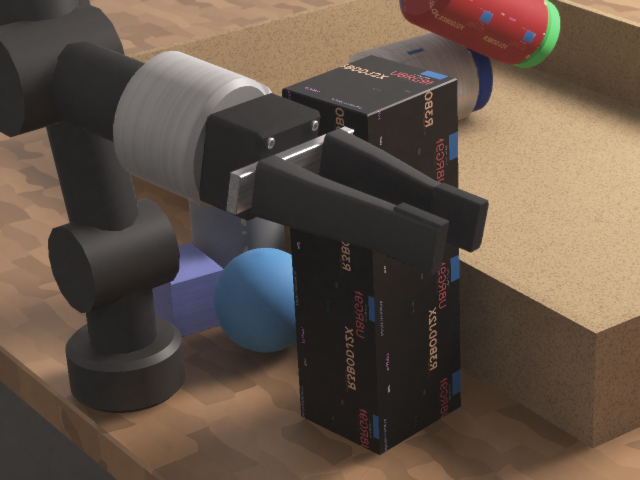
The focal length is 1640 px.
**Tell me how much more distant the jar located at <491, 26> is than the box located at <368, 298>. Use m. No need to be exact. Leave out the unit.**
0.40

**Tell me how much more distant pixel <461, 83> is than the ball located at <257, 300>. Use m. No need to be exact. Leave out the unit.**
0.33

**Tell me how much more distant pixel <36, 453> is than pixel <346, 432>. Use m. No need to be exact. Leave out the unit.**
1.22

